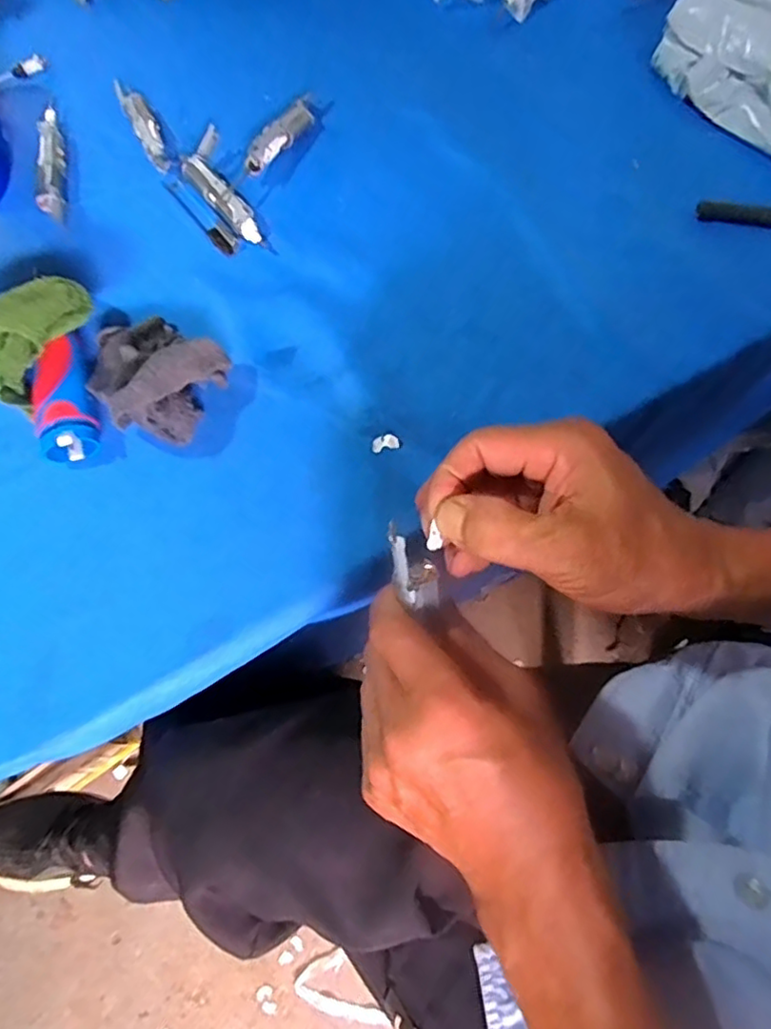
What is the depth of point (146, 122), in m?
0.499
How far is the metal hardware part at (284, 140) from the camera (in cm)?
49.4
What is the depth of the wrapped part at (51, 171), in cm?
48.8
